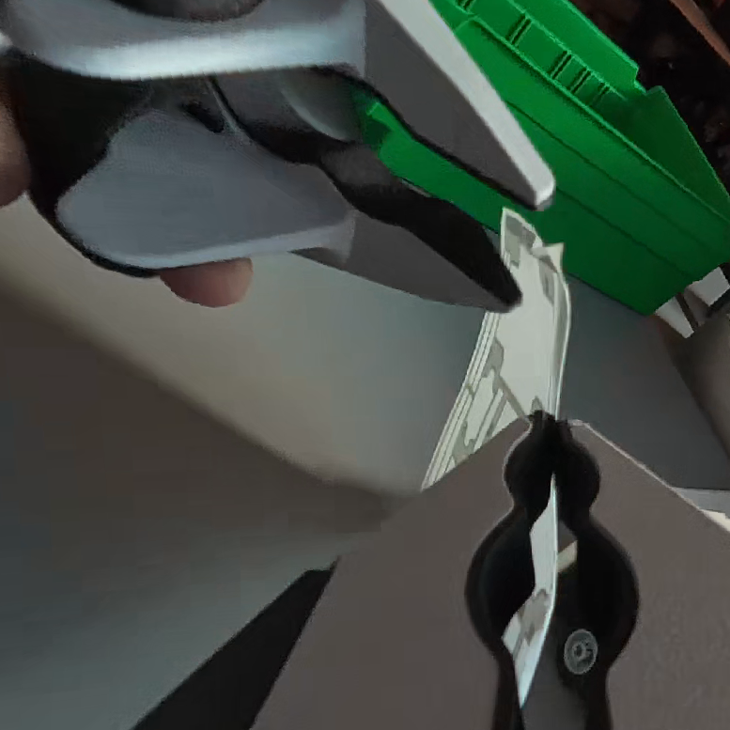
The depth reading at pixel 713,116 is 174.9 inches.
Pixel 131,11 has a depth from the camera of 5.2 inches.
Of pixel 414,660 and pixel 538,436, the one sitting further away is pixel 538,436.
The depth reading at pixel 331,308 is 14.3 inches.
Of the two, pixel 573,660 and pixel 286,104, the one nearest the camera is pixel 286,104.
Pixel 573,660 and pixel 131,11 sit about 9.5 inches from each other.
